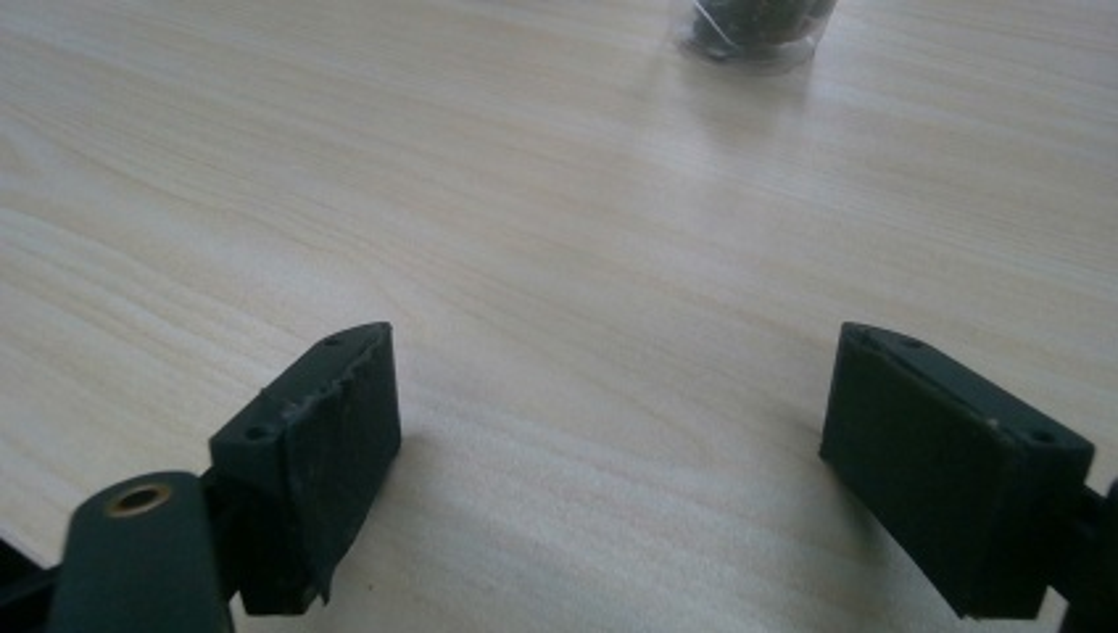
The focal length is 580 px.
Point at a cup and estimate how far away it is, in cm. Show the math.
Pixel: (758, 27)
Edges: (678, 36), (818, 36)
Span in pixels = 818 − 678 = 140 px
Actual span ≈ 4.3 cm
Distance = focal length × actual span ÷ span in pixels = 580 × 4.3 ÷ 140 = 17.8 cm
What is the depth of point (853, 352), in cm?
8.2
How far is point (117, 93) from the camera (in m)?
0.173
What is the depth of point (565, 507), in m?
0.097
